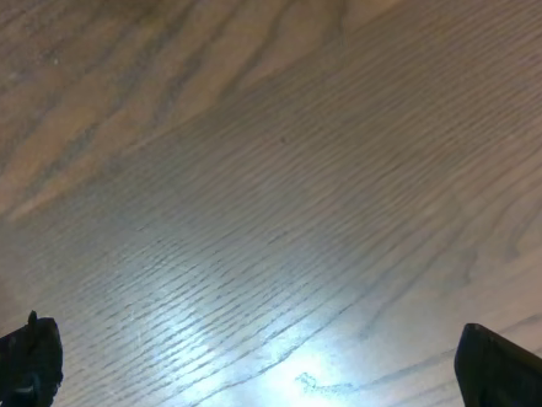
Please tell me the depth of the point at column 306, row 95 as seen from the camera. 227 millimeters from the camera.
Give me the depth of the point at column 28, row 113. Around 214 millimeters.
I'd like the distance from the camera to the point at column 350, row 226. About 244 millimeters.
